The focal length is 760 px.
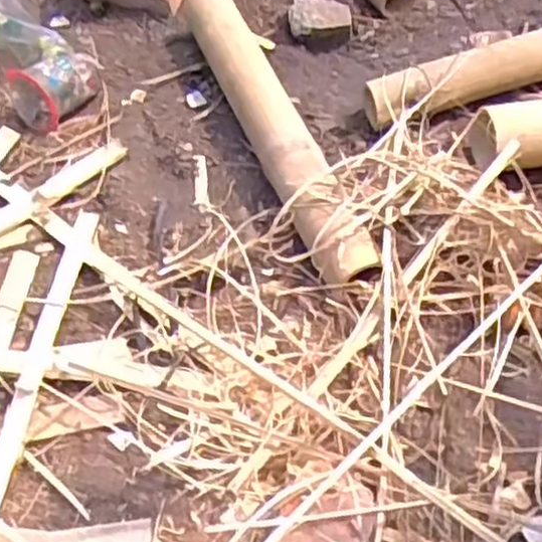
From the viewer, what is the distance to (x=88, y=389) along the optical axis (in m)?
0.840

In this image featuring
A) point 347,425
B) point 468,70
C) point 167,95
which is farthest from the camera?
point 167,95

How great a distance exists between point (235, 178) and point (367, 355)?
0.312 m

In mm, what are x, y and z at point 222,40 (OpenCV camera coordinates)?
(-67, -319, 1048)

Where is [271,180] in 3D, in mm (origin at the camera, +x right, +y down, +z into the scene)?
(0, -118, 991)

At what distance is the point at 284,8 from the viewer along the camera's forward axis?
1.165 m

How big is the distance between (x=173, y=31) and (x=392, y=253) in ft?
1.788

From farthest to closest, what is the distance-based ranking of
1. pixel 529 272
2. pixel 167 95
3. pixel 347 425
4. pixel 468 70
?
pixel 167 95, pixel 468 70, pixel 529 272, pixel 347 425

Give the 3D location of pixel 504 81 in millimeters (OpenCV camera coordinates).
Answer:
(319, -259, 1023)

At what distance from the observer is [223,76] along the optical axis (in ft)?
3.490

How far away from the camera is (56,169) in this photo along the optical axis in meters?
1.029

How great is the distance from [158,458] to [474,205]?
45.0 cm

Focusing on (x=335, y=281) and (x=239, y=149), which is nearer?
(x=335, y=281)

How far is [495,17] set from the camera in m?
1.158

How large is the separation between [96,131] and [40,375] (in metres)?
0.374

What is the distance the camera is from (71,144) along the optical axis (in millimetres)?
1049

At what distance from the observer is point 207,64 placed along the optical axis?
1.102 metres

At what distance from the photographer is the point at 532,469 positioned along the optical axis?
2.572 ft

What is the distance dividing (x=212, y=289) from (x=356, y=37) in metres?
0.489

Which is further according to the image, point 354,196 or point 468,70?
point 468,70

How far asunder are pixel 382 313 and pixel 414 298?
0.053 meters

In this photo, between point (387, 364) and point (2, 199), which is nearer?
point (387, 364)

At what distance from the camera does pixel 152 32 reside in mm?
1166
